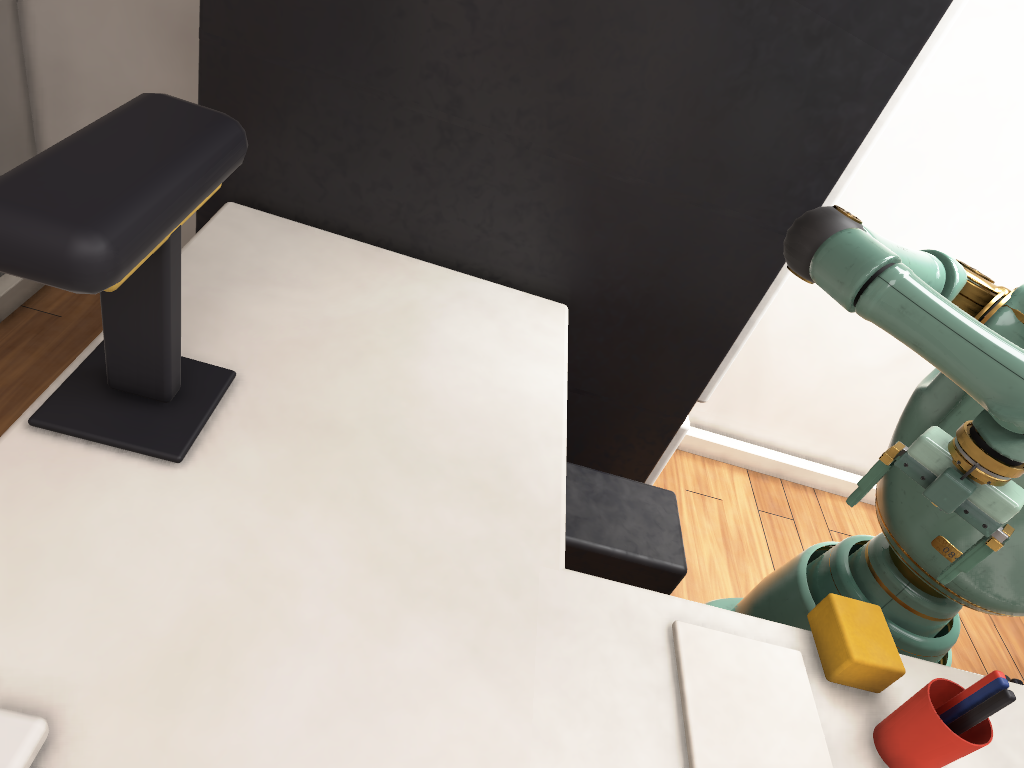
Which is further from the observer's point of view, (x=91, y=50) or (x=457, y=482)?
(x=91, y=50)

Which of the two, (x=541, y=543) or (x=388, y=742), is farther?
(x=541, y=543)

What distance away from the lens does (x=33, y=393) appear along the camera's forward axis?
68.70 inches

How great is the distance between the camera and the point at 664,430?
1.63 m

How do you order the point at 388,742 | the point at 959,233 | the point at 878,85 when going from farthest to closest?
1. the point at 959,233
2. the point at 878,85
3. the point at 388,742

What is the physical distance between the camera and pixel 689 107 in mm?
1173

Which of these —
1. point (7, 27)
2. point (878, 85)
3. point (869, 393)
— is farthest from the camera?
point (869, 393)

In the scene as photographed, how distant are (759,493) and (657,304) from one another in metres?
1.19

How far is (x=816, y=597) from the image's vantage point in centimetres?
128.7

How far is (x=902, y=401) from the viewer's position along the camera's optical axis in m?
2.25

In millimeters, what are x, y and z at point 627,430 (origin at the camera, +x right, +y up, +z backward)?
(276, -111, -1638)

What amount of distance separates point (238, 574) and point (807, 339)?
1.86 meters

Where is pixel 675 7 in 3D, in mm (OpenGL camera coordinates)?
(258, 594, -1082)

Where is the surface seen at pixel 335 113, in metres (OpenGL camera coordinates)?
(-0.315, 0.482, -1.222)

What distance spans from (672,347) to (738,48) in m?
0.59

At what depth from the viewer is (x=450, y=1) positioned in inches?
43.26

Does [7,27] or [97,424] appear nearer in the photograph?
[97,424]

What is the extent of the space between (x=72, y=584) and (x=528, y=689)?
0.48 m

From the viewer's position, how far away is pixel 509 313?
1312 mm

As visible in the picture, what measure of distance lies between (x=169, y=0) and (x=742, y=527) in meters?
2.15

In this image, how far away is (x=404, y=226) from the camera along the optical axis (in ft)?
4.43

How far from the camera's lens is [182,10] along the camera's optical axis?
1670 millimetres

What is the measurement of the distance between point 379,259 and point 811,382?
1.54m
